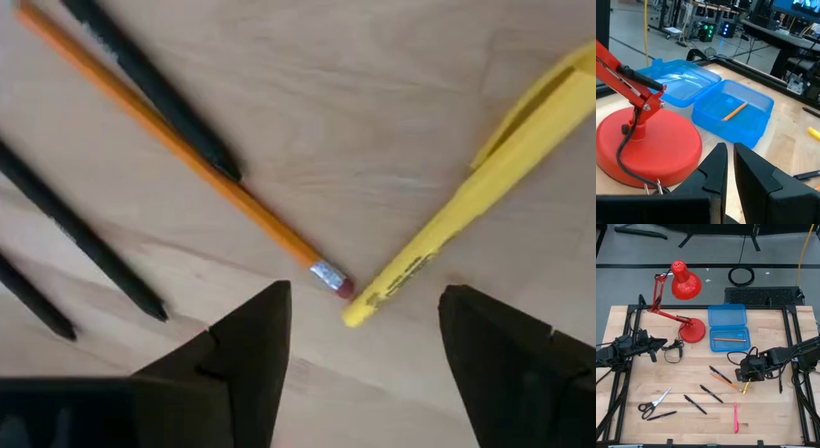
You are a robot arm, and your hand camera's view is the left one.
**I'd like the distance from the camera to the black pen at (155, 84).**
15.9 centimetres

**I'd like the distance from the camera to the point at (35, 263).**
27.0 centimetres

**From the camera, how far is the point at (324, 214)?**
16.3 centimetres

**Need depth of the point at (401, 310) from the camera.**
16.9 centimetres

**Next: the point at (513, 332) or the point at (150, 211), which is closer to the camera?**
the point at (513, 332)

